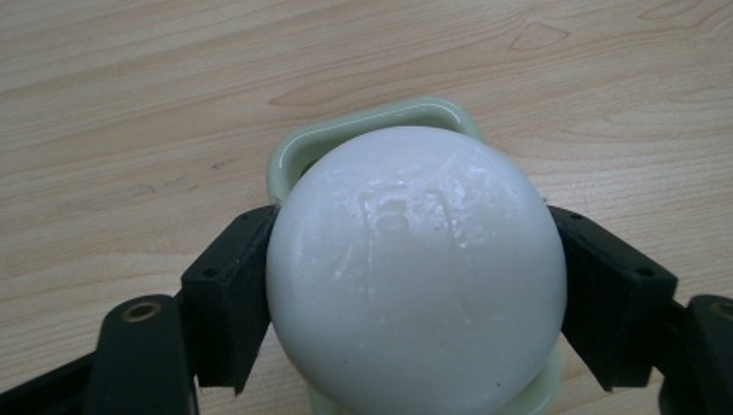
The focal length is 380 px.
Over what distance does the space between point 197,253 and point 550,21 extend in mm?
210

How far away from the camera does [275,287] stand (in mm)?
77

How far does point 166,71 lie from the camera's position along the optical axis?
0.196 meters

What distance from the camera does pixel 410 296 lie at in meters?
0.071

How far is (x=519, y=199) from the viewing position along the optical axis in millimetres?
77

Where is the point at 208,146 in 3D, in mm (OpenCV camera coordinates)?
(-78, -30, 184)

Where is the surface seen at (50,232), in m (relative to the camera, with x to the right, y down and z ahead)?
(-0.150, 0.012, 0.177)

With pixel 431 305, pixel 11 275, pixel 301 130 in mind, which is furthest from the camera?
pixel 11 275

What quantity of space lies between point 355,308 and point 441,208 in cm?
2.5

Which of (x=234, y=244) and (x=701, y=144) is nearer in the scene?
(x=234, y=244)

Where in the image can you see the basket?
(344,135)

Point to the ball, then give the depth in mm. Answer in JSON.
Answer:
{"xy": [415, 270], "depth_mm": 71}

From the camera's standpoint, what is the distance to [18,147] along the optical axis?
18.8 centimetres

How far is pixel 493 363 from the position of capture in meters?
0.070

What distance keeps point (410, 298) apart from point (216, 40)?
18.8 centimetres

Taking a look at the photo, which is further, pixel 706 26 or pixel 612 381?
pixel 706 26

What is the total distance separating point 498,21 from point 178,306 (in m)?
0.200

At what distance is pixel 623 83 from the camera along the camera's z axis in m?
0.183

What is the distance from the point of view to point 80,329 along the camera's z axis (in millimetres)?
165
